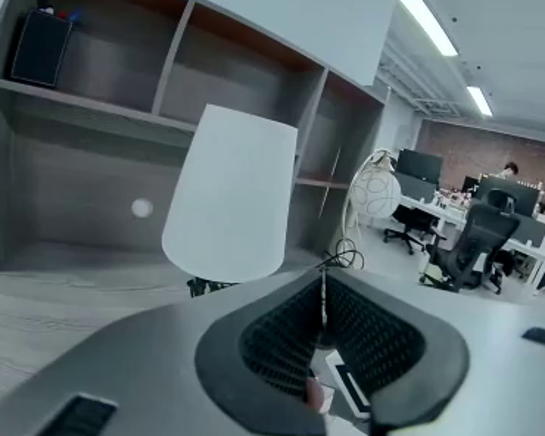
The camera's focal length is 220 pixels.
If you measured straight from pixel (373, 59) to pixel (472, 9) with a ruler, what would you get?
about 2.110 metres
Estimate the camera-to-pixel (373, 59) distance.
about 0.572 metres
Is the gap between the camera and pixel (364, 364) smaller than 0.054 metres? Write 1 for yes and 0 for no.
0
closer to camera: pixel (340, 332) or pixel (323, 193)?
pixel (340, 332)
